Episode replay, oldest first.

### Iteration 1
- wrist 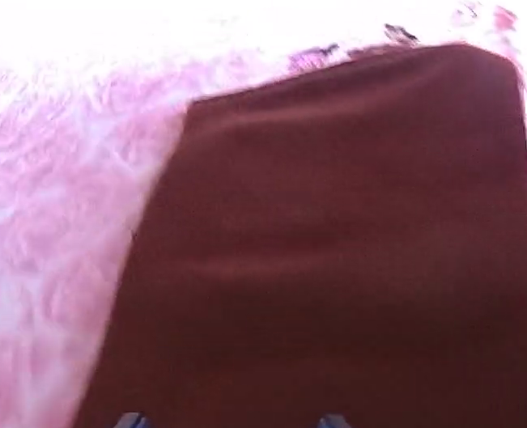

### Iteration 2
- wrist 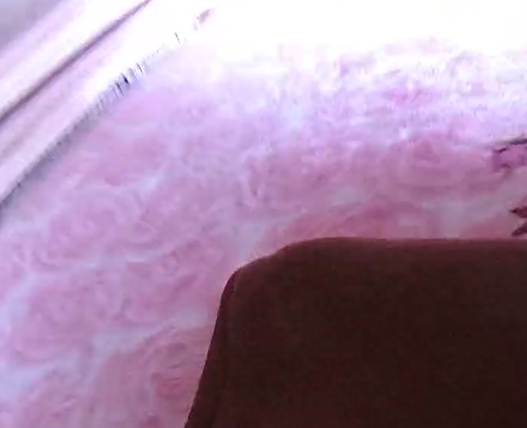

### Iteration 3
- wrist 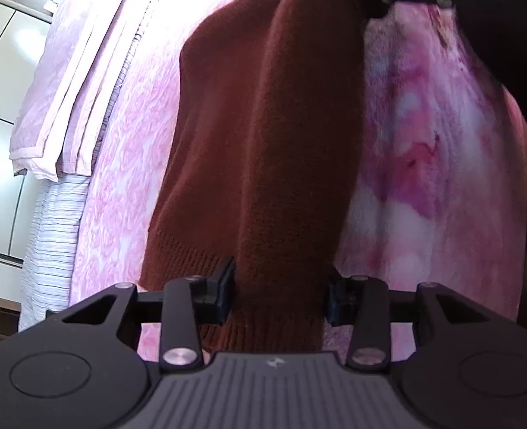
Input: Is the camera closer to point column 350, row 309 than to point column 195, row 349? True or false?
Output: False.
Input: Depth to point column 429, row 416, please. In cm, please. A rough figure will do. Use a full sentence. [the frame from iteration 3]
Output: The estimated depth of point column 429, row 416 from the camera is 4 centimetres.
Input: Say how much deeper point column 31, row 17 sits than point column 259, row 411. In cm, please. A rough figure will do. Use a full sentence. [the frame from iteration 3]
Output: How much farther point column 31, row 17 is than point column 259, row 411 from the camera: 157 centimetres.
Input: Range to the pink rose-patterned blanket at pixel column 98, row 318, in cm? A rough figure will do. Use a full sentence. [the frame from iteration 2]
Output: The camera is separated from the pink rose-patterned blanket at pixel column 98, row 318 by 41 centimetres.
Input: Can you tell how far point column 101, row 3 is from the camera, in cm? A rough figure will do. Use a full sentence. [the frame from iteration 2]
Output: Relative to the camera, point column 101, row 3 sits at a depth of 70 centimetres.
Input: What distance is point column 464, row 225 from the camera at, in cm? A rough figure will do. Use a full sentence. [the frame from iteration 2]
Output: Point column 464, row 225 appears at a camera distance of 33 centimetres.
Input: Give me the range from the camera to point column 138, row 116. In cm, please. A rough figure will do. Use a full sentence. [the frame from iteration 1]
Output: Point column 138, row 116 lies at roughly 53 centimetres from the camera.
